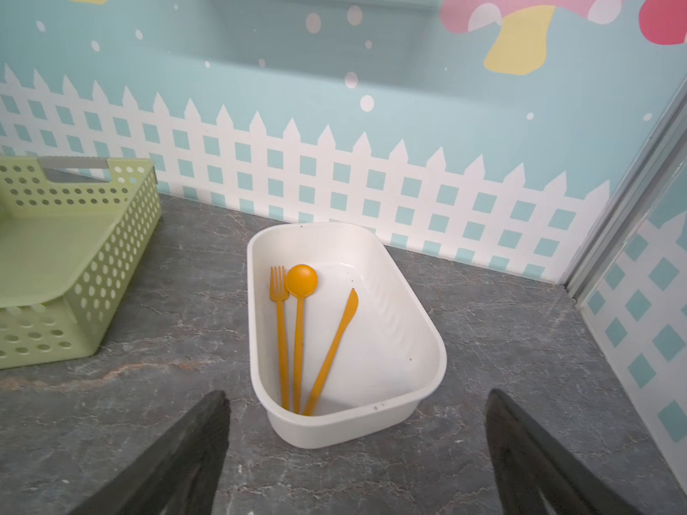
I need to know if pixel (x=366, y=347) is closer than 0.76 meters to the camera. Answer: Yes
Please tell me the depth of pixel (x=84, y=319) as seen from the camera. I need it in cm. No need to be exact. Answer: 27
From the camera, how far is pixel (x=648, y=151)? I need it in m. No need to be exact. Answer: 0.36
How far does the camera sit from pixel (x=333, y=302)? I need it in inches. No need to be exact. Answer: 15
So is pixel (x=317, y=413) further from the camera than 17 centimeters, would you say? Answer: Yes
